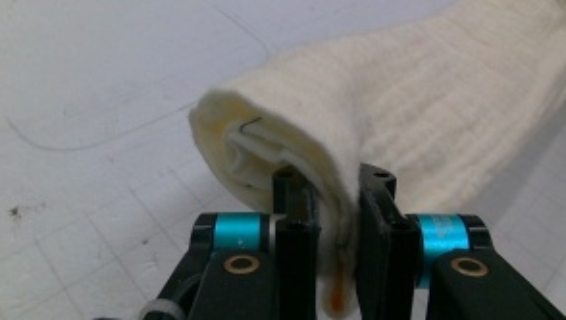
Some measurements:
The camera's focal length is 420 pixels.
Pixel <503, 278> or the rolled cream towel at <418, 101>: which one is nearer the camera? pixel <503, 278>
From where the camera sits, does pixel <376, 211> lie nearer than pixel <507, 243>? yep
How far does the camera sit from pixel <195, 26> (centimetres)? roughly 27.0cm
Compared with pixel <114, 278>, is pixel <522, 232> farther from the camera? yep
Less than 60cm from the camera: is that where pixel <249, 51> is? yep
I need the actual distance from pixel <195, 26> to the rolled cream towel at <418, 101>, not the on-screen one. Report lengths in centimetres. roughly 16.8cm
